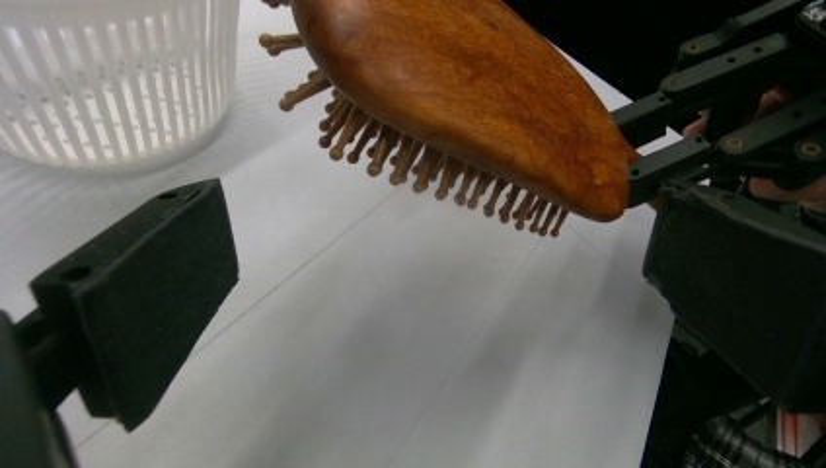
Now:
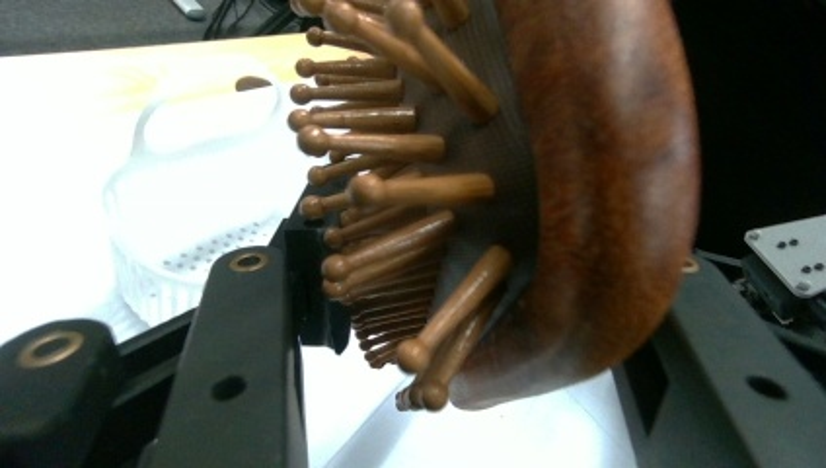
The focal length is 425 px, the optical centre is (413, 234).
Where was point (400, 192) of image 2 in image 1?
moved
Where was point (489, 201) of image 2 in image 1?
moved
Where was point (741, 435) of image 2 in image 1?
on the gripper
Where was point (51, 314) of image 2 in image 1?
out of view
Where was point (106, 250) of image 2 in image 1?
out of view
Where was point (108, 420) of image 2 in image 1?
on the gripper
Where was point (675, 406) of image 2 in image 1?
on the gripper
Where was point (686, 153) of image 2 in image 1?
moved
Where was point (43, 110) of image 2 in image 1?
out of view
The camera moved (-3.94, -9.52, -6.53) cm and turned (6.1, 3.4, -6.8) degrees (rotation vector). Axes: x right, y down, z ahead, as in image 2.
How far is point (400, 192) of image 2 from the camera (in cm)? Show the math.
Match in image 1: it moved, so can't triangulate
Depth by eye ~ 7.0 cm
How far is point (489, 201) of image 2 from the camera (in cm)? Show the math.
Match in image 1: it moved, so can't triangulate
Depth by eye ~ 7.5 cm
